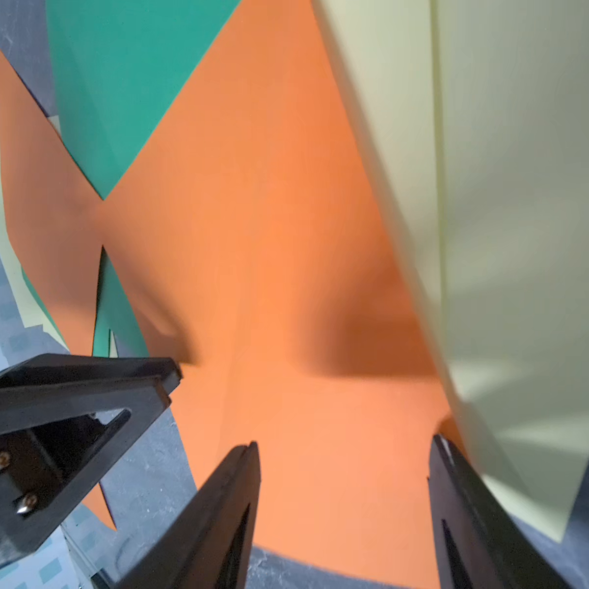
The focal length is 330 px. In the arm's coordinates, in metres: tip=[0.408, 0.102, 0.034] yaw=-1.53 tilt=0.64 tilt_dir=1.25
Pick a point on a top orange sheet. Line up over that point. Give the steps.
Top orange sheet: at (239, 227)
Going straight down, the gripper lands at: (379, 427)
Offset right in the picture ~ -0.063 m
Offset up in the picture ~ 0.061 m
Picture right, in the arm's axes = (cos(yaw), sin(yaw)) = (cos(-1.53), sin(-1.53)) = (0.041, -0.999)
Picture up, in the arm's axes = (-sin(yaw), cos(yaw)) = (0.999, 0.041)
Move = offset right * picture right + offset up * picture up = -0.063 * (0.041, -0.999) + 0.061 * (0.999, 0.041) = (0.058, 0.065) m
New position = tip + move = (0.408, 0.102) + (0.058, 0.065) = (0.466, 0.167) m
Length of the move = sqrt(0.058**2 + 0.065**2) = 0.087 m
Lined up before moving (within 0.02 m)? 0.087 >= 0.02, so no
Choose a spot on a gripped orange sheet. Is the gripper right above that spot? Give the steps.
Gripped orange sheet: at (49, 197)
Going straight down, the gripper lands at: (379, 427)
Offset right in the picture ~ -0.288 m
Offset up in the picture ~ 0.069 m
Picture right, in the arm's axes = (cos(yaw), sin(yaw)) = (cos(-1.53), sin(-1.53)) = (0.041, -0.999)
Picture up, in the arm's axes = (-sin(yaw), cos(yaw)) = (0.999, 0.041)
Move = offset right * picture right + offset up * picture up = -0.288 * (0.041, -0.999) + 0.069 * (0.999, 0.041) = (0.057, 0.291) m
New position = tip + move = (0.408, 0.102) + (0.057, 0.291) = (0.465, 0.393) m
Length of the move = sqrt(0.057**2 + 0.291**2) = 0.297 m
Lined up (within 0.02 m)? 0.297 >= 0.02, so no
